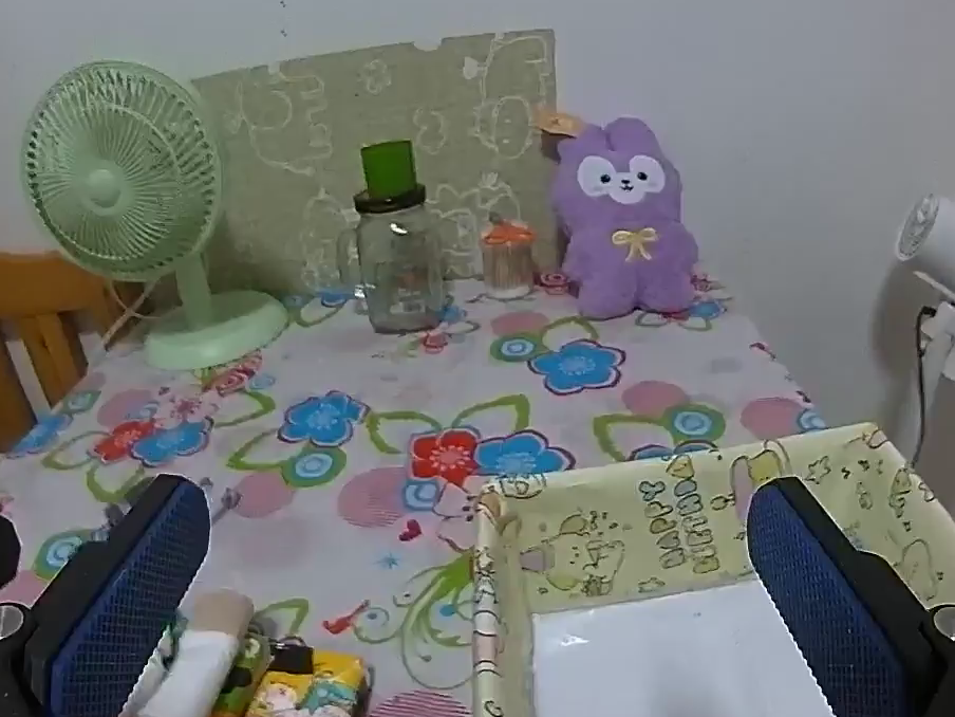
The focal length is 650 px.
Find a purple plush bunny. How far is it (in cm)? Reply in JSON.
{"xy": [631, 252], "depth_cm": 61.8}
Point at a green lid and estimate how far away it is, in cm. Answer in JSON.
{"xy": [390, 170], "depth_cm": 60.9}
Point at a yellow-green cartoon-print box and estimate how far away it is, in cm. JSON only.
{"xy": [555, 543], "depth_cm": 28.1}
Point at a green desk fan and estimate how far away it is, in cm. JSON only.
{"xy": [120, 155], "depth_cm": 50.3}
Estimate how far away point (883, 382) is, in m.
0.832
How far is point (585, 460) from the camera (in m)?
0.435
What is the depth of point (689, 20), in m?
0.663
